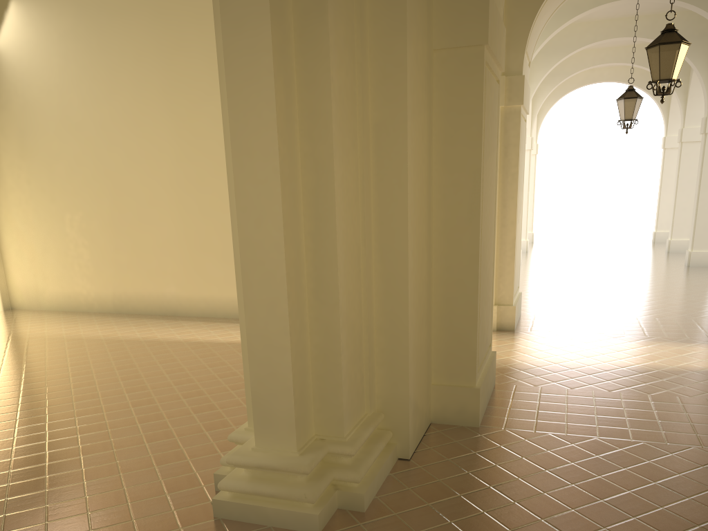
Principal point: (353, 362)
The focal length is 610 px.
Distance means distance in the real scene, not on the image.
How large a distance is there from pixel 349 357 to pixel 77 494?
8.46 ft

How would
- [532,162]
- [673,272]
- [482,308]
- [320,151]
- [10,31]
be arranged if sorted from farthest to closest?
[532,162] → [673,272] → [10,31] → [482,308] → [320,151]

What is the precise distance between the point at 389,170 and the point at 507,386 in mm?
3550

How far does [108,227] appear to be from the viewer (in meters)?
12.5

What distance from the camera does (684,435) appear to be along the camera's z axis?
5.86 metres

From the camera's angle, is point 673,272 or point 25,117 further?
point 673,272

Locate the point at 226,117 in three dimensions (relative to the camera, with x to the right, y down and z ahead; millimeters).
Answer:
(-926, -1778, 4396)

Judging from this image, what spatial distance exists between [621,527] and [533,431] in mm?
1814

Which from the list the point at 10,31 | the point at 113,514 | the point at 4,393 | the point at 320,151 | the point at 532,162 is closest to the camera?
the point at 320,151

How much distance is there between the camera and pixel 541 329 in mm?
10340

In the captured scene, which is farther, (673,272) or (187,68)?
(673,272)

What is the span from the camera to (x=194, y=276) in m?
12.1

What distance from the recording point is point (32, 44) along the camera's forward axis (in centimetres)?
1189

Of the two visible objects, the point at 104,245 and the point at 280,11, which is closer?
the point at 280,11

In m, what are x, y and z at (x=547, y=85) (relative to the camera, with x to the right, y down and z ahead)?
(6.57, -9.41, 20.58)

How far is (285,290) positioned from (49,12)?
36.1ft

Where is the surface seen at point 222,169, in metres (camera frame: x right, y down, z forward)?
(-2.44, -3.60, 11.29)

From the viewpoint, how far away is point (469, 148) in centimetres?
557

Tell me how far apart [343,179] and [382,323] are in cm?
134

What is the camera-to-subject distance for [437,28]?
211 inches

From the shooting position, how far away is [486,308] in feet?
21.7

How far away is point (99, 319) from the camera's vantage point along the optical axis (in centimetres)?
1244

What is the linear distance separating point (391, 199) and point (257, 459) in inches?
91.8
